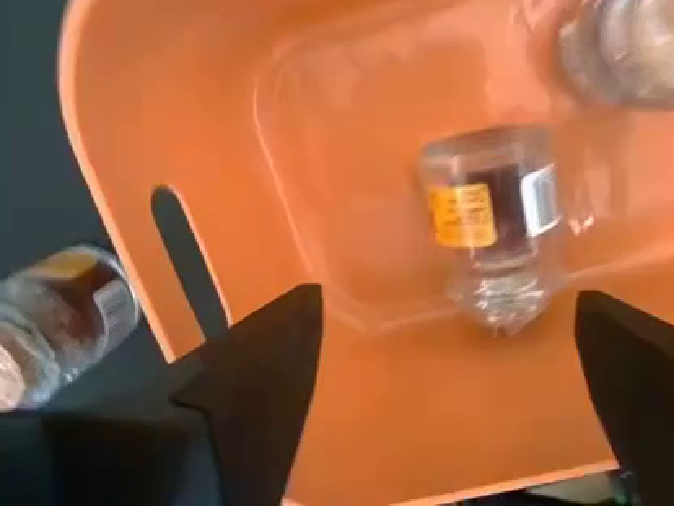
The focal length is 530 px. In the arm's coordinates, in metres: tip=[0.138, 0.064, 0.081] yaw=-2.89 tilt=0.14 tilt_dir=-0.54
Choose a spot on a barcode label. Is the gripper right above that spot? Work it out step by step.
Barcode label: pixel (538, 181)
Going straight down, the gripper lands at: (456, 231)
Offset right in the image ≈ 0.024 m
Offset up in the image ≈ 0.014 m
Image right, in the arm's axes = (cos(yaw), sin(yaw)) = (cos(-2.89), sin(-2.89)) = (-0.969, -0.249)
Image up, in the arm's axes = (-sin(yaw), cos(yaw)) = (0.249, -0.969)
Move = offset right * image right + offset up * image up = 0.024 * (-0.969, -0.249) + 0.014 * (0.249, -0.969) = (-0.020, -0.020) m
Target = tip + move = (0.138, 0.064) + (-0.020, -0.020) = (0.118, 0.044) m
Distance to move = sqrt((-0.020)^2 + (-0.020)^2) = 0.028 m
Lined up (within 0.02 m)? 0.028 >= 0.02, so no
